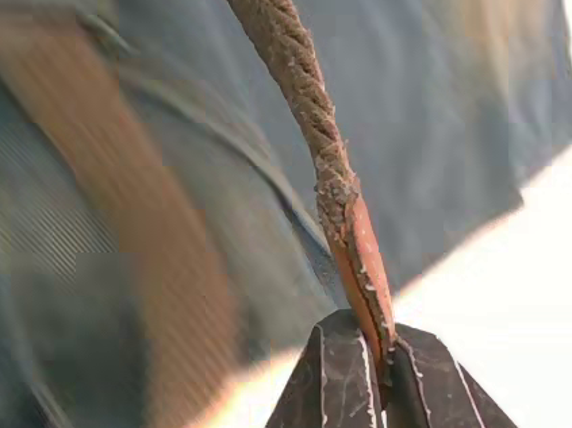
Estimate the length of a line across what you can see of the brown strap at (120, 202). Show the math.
Actual size ≈ 11.9 cm
Edges: (37, 15), (210, 402)
Size in pixels = sqrt((210 - 37)^2 + (402 - 15)^2) = 424 px
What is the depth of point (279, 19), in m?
0.084
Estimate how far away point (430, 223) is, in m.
0.261
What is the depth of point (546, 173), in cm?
36.6
